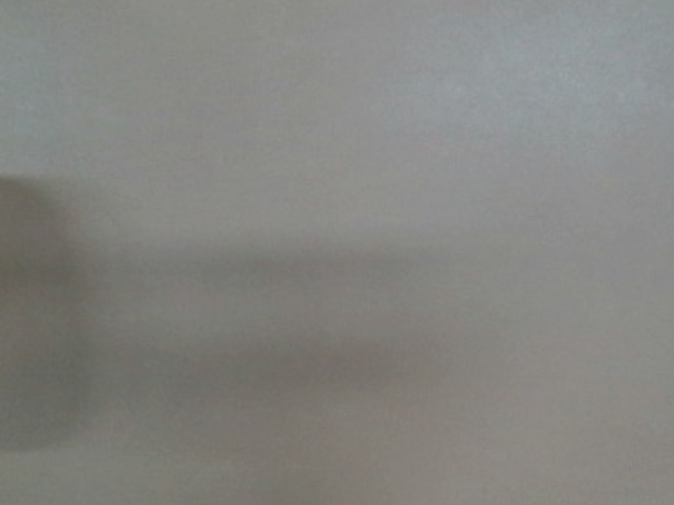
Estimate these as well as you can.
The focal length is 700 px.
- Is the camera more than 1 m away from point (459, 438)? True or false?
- False
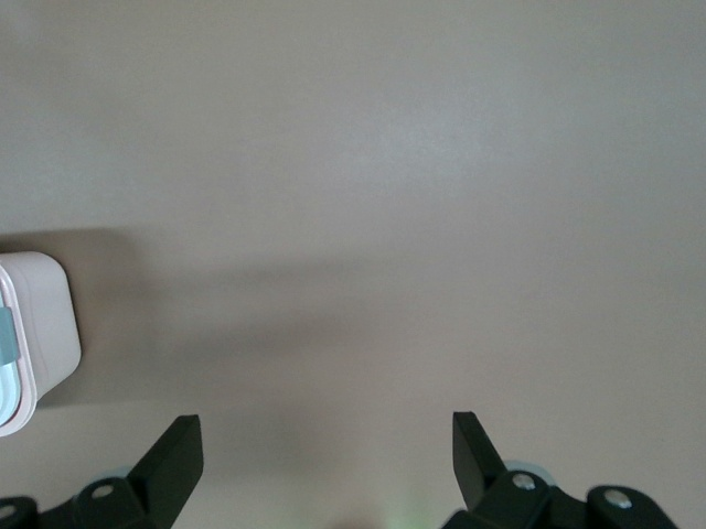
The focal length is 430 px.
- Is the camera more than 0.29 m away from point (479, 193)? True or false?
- True
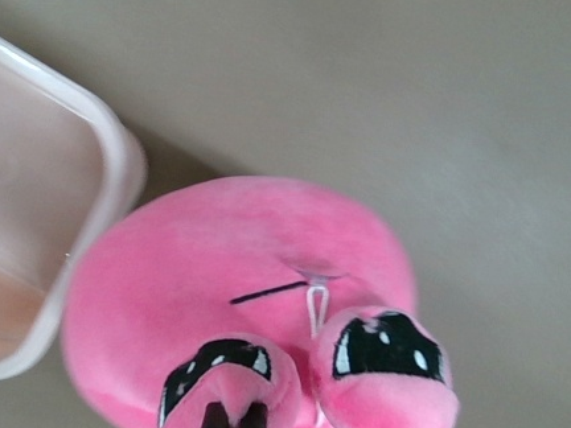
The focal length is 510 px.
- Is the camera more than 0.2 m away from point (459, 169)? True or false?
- True
